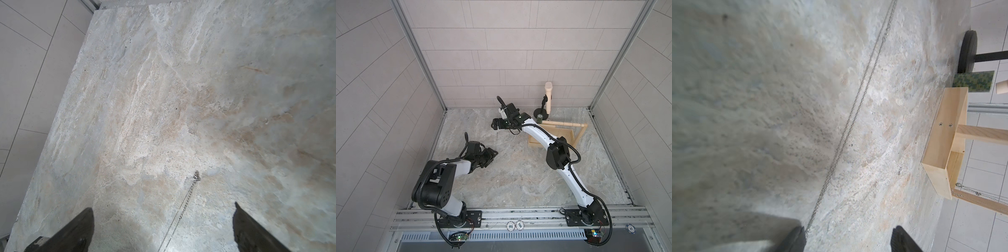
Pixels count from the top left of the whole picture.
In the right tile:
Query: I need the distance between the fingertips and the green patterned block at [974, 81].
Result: 15.5 inches.
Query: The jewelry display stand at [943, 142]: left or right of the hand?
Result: Right.
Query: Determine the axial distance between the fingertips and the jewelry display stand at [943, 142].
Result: 7.0 inches.
